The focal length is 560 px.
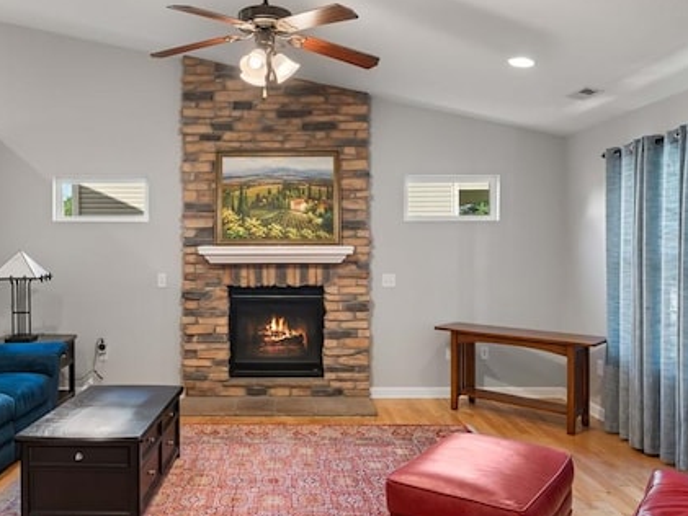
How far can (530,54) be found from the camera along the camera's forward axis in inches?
144

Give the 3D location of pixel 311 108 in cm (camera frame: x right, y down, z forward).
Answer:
(-32, -140, 522)

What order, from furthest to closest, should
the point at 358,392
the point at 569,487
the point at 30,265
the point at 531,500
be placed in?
1. the point at 358,392
2. the point at 30,265
3. the point at 569,487
4. the point at 531,500

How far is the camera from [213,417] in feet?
15.1

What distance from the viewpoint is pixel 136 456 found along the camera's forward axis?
2.64 meters

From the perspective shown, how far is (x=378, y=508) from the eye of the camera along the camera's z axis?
3077 mm

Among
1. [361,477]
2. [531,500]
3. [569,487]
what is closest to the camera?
[531,500]

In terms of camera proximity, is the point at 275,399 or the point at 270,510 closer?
the point at 270,510

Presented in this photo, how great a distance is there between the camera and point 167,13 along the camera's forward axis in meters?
3.98

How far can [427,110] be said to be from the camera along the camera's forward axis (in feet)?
17.6

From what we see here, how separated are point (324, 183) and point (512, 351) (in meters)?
2.37

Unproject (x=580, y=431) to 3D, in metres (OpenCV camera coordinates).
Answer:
(1.79, 1.33, 4.51)

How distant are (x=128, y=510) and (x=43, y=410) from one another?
64.2 inches

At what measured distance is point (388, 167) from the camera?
535 centimetres

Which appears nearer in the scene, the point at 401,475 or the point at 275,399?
the point at 401,475

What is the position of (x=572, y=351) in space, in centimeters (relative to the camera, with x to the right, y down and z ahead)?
(168, 70, 438)

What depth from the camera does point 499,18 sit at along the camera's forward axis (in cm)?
321

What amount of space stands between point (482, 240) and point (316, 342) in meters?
1.84

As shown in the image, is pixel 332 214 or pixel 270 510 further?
pixel 332 214

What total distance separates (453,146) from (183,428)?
3.49 metres

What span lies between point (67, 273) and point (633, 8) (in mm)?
4715

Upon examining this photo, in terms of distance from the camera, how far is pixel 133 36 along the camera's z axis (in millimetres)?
4617

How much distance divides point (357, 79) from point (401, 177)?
3.35 feet
